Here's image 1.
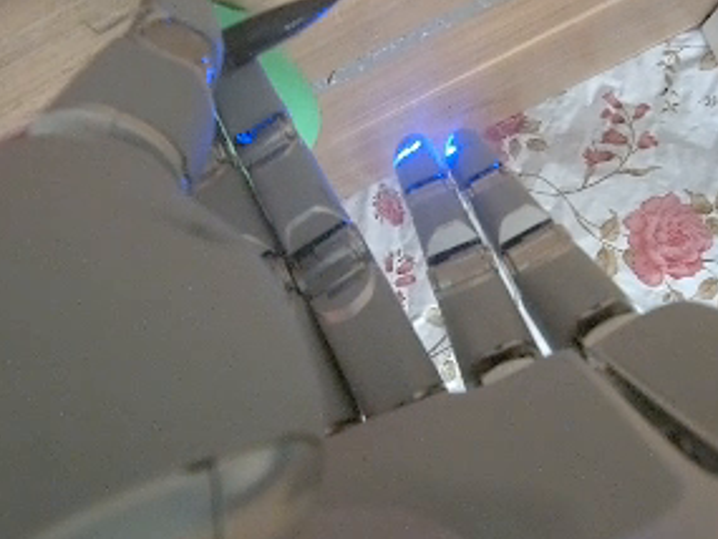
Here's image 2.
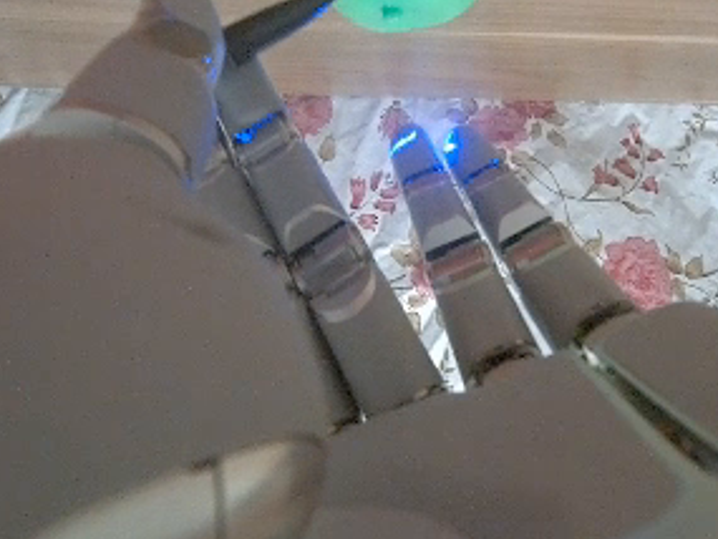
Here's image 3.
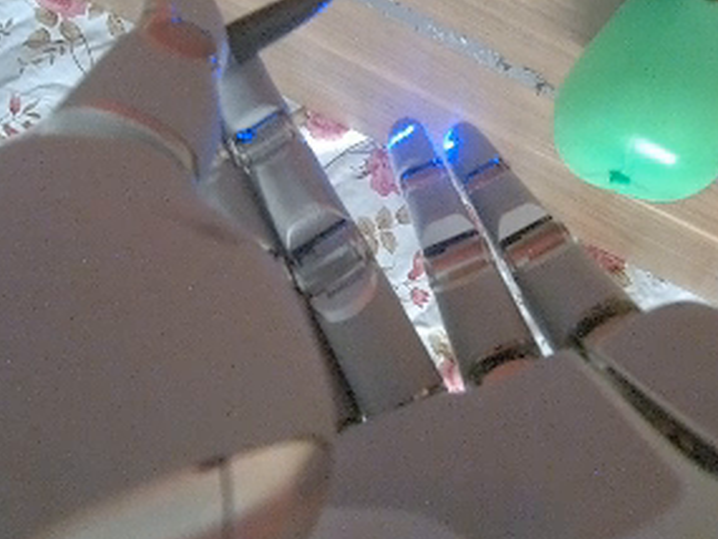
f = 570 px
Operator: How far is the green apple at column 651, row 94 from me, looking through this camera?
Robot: approximately 19.4 cm
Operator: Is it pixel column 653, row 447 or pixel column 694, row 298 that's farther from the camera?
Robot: pixel column 694, row 298
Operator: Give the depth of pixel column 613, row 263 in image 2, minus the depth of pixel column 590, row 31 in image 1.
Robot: 8.7 cm
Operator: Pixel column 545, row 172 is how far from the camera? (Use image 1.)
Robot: approximately 56.9 cm
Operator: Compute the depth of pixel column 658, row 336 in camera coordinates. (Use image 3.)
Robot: approximately 7.6 cm
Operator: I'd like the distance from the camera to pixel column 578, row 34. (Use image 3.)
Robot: approximately 26.8 cm
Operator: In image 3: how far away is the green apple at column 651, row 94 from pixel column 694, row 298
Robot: approximately 48.8 cm
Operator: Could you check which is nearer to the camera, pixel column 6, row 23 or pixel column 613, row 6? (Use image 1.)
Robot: pixel column 6, row 23
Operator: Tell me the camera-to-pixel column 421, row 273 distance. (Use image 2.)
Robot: approximately 56.3 cm
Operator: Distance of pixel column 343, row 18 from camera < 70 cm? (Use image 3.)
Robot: yes
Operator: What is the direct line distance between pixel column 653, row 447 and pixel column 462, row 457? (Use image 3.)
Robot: approximately 2.1 cm
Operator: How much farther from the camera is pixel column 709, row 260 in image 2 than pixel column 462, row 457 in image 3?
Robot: 49.4 cm
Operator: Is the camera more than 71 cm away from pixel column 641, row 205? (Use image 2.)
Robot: no
